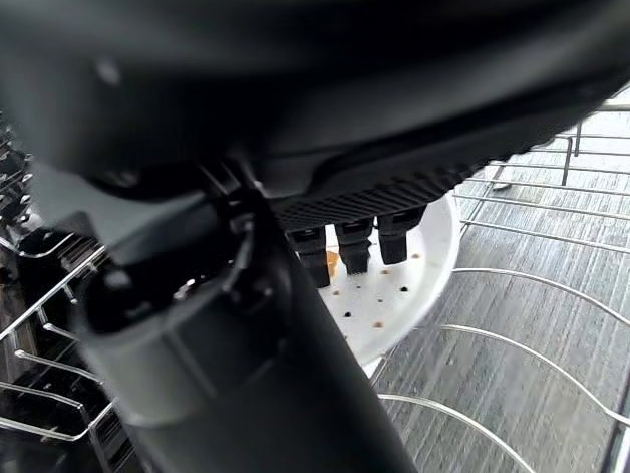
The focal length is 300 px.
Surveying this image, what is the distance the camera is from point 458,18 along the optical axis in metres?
0.04

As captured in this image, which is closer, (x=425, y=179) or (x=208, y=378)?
(x=208, y=378)

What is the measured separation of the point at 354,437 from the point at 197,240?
4.5 cm

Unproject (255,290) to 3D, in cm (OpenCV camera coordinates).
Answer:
(-1.1, 1.0, 5.6)

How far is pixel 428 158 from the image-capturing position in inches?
2.50

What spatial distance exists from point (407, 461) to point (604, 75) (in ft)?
0.28

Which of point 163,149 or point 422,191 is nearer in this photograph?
point 163,149

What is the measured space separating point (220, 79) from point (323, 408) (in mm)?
56

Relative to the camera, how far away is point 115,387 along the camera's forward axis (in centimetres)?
4.8

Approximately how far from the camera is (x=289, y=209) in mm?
75

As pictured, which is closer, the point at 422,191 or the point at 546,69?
the point at 546,69

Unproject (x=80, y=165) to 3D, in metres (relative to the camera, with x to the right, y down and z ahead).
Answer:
(-0.040, -0.012, 0.051)

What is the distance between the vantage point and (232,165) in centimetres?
5.8

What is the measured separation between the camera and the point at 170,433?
49 mm

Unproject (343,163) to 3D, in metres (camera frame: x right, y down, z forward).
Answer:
(0.006, -0.015, 0.063)

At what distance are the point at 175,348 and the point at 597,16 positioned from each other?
0.271 ft

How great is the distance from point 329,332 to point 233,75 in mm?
48

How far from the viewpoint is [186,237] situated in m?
0.06

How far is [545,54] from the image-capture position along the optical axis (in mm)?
50

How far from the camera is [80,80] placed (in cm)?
4.4
